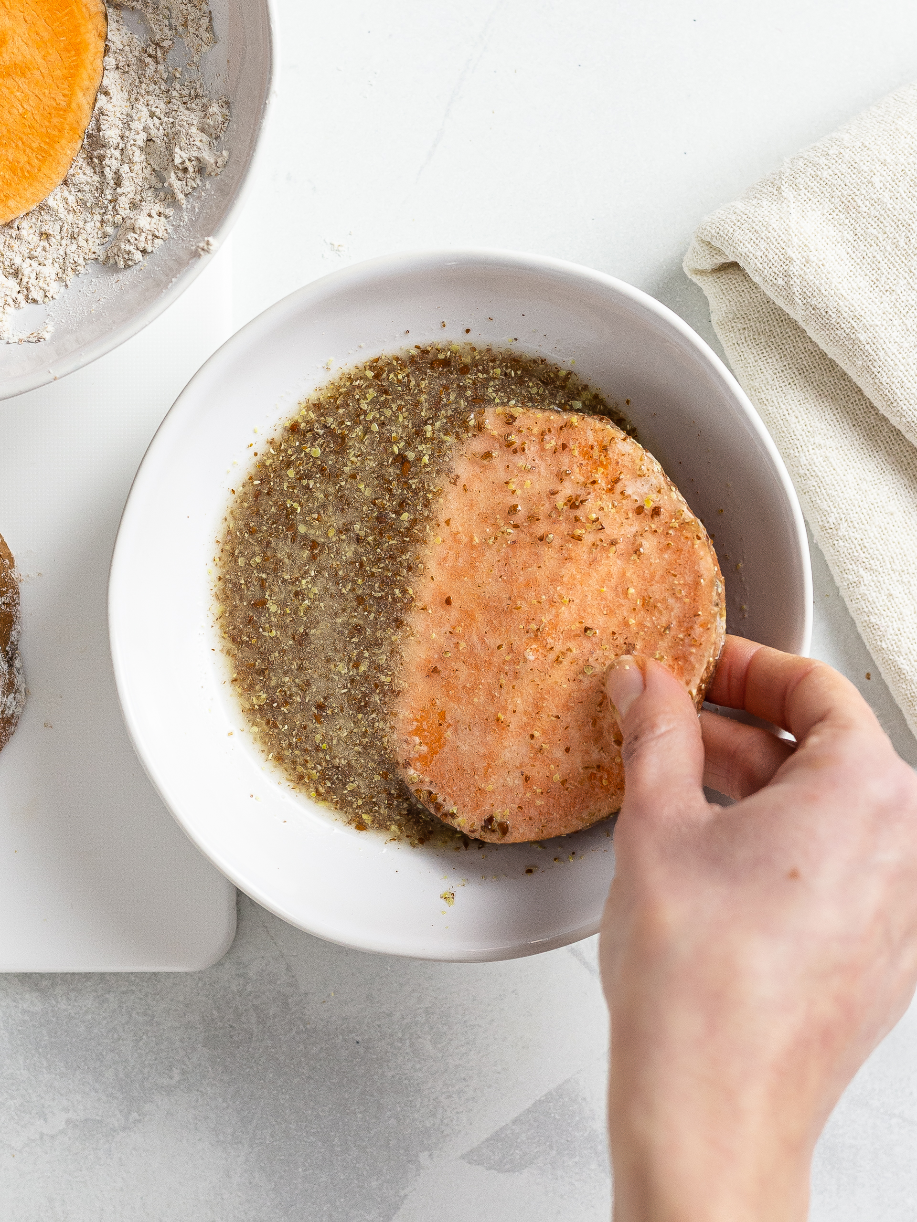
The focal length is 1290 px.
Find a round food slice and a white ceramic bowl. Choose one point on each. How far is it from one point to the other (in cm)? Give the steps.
Round food slice: pixel (546, 622), depth ≈ 29.7 cm
White ceramic bowl: pixel (192, 516), depth ≈ 31.0 cm
Gap in the image plane ≈ 8.8 cm
Depth gap = 31.0 - 29.7 = 1.3 cm
Distance = √(gap in the image plane² + depth gap²) = √(8.8² + 1.3²) = 8.9 cm
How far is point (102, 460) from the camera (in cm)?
32.2
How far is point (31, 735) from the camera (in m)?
0.33
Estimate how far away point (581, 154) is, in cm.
33.6
